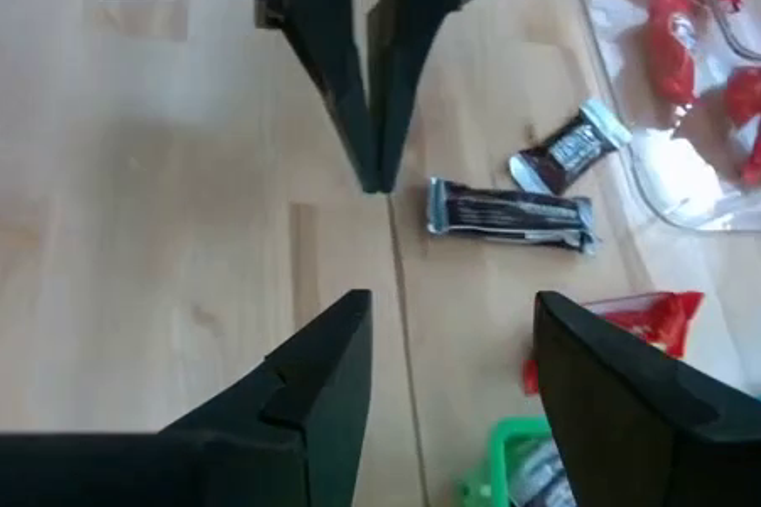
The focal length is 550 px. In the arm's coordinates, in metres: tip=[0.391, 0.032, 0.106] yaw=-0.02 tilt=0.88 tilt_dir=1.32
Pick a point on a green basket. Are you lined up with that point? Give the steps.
Green basket: pixel (520, 433)
Spot straight below the gripper: (361, 414)
Gap right in the picture ≈ 0.038 m
Gap up in the picture ≈ -0.011 m
Picture right, in the arm's axes = (cos(yaw), sin(yaw)) = (cos(-0.02), sin(-0.02)) = (1.000, -0.020)
Picture up, in the arm's axes = (-sin(yaw), cos(yaw)) = (0.020, 1.000)
Move = gap right · picture right + gap up · picture up = 0.038 · (1.000, -0.020) + (-0.011) · (0.020, 1.000) = (0.038, -0.012) m
Target = tip + move = (0.391, 0.032) + (0.038, -0.012) = (0.429, 0.020) m
Distance to move = √(0.038² + (-0.012)²) = 0.040 m
Lined up (within 0.02 m)? 0.040 ≥ 0.02, so no
